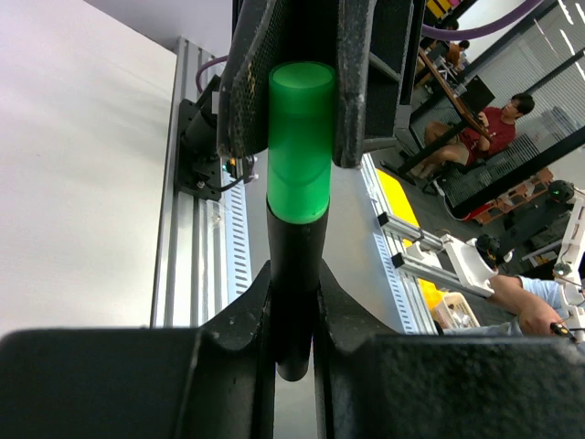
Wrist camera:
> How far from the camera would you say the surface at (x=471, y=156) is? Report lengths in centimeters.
~374.0 centimeters
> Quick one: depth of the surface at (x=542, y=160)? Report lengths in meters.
~3.783 meters
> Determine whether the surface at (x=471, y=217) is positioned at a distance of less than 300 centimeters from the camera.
no
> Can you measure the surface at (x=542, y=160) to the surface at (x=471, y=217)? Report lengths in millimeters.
~948 millimeters
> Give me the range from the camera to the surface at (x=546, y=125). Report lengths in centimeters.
~381.3 centimeters
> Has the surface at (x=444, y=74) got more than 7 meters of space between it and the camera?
no
